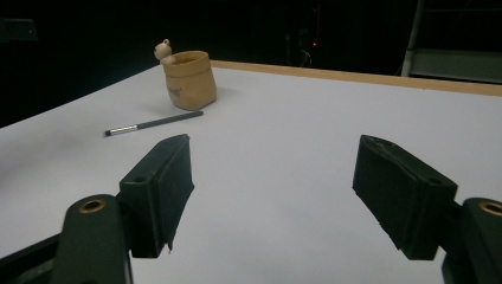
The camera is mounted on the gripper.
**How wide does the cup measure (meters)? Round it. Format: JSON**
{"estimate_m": 0.07}

